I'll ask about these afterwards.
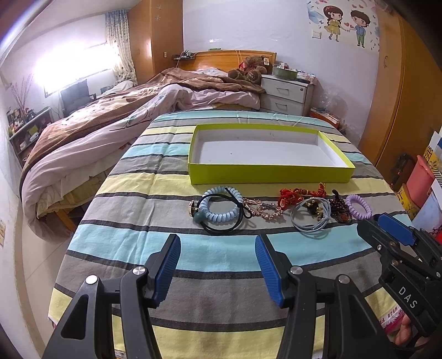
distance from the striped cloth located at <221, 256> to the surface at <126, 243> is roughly 10.6 cm
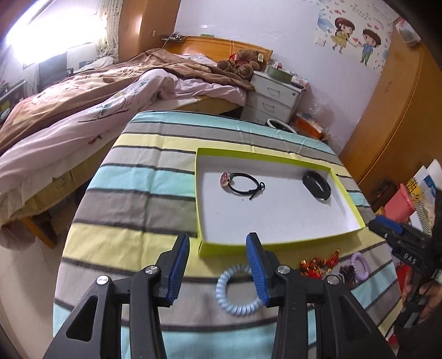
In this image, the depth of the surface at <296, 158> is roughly 35.3 cm.
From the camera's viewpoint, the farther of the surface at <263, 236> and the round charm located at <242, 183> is the round charm located at <242, 183>.
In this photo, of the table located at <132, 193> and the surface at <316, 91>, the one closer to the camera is the table located at <132, 193>.
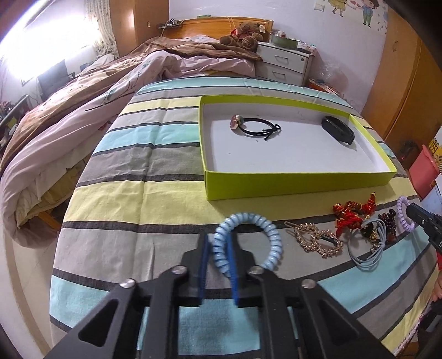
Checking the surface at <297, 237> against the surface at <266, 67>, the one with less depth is the surface at <297, 237>.
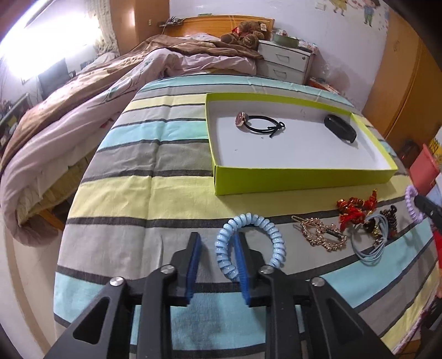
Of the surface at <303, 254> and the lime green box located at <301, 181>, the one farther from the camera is the lime green box located at <301, 181>.
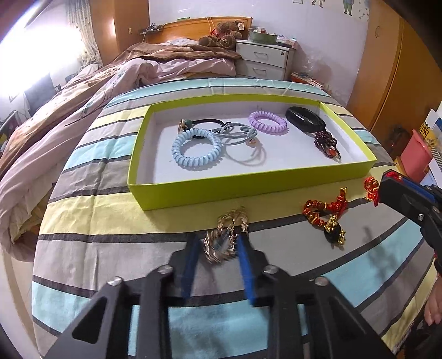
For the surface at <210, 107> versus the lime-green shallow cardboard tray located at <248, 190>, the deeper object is the surface at <210, 107>.
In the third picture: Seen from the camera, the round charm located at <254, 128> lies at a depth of 21.2 cm.
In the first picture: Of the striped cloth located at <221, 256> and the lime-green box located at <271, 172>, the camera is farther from the lime-green box.
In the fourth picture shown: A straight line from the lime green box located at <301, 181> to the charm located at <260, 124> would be 11.4 cm long.
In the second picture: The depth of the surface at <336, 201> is 28.5 cm.
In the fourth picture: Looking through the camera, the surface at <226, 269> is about 11.2 cm away.
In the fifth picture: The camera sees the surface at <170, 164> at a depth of 17.2 cm.
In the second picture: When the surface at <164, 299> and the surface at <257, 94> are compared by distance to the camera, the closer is the surface at <164, 299>.
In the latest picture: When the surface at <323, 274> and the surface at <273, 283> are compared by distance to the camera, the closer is the surface at <273, 283>.
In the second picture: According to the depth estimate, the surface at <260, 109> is 123.0 cm from the camera.
